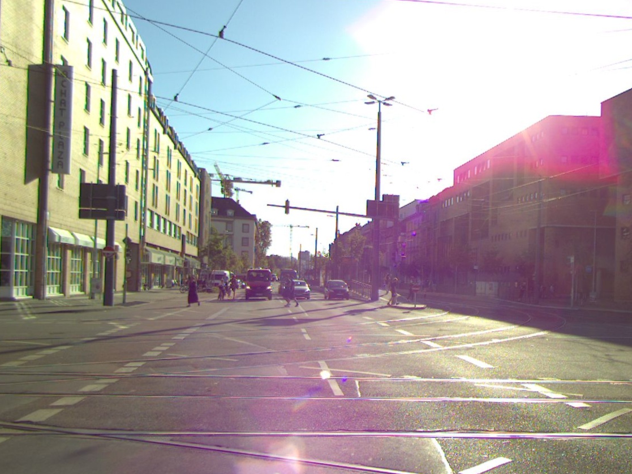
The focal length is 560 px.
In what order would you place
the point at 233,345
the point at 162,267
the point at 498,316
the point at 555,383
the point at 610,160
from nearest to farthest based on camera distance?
the point at 555,383 < the point at 233,345 < the point at 498,316 < the point at 610,160 < the point at 162,267

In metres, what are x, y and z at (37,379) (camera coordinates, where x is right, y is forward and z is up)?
(-4.04, 8.67, -2.03)

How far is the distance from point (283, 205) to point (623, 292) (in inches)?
1500

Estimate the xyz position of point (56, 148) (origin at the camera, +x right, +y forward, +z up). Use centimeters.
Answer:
(-1389, 3276, 454)

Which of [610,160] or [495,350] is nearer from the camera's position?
[495,350]

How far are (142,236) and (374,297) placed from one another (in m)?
27.7

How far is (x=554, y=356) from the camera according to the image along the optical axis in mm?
11203

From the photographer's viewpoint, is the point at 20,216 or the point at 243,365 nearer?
the point at 243,365

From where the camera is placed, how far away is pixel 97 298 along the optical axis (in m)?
35.8

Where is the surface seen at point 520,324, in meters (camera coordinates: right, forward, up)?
(7.60, 19.79, -3.11)

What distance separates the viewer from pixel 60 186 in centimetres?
3509

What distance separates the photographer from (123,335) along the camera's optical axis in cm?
1460

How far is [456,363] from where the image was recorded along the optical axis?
1022 centimetres

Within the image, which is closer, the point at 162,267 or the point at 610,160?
the point at 610,160

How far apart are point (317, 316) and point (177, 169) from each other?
60.8 m

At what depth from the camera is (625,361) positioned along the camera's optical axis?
34.0 feet

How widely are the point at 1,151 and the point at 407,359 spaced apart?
2418cm

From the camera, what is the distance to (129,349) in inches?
473

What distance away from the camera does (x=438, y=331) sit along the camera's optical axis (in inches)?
645

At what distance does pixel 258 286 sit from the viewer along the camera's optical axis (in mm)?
42008

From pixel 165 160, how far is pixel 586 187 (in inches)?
1984

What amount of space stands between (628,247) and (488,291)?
1247 centimetres

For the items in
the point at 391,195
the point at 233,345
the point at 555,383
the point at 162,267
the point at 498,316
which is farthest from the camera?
the point at 162,267
